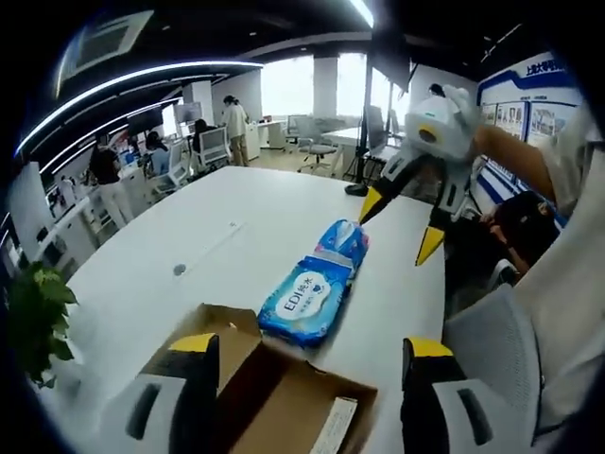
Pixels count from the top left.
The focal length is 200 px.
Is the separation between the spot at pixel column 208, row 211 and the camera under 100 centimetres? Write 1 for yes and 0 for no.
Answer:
1
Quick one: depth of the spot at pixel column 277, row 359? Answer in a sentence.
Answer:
The spot at pixel column 277, row 359 sits about 23.7 centimetres away.
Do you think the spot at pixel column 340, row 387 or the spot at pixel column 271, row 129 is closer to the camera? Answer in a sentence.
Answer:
That's the spot at pixel column 340, row 387.
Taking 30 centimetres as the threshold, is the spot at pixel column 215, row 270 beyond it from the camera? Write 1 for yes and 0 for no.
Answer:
1
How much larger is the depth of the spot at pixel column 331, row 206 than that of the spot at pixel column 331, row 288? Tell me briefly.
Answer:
Around 30.8 centimetres, I think.
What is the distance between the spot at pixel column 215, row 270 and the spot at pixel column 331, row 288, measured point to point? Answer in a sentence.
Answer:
I'd say 27.8 centimetres.
